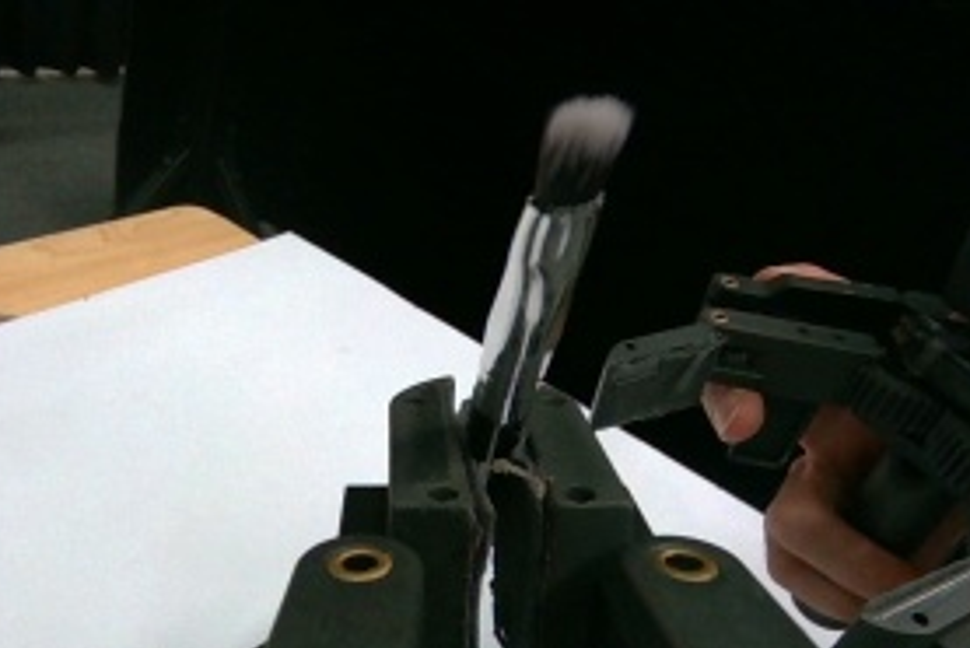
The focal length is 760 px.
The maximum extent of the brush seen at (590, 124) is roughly 1.6 inches.
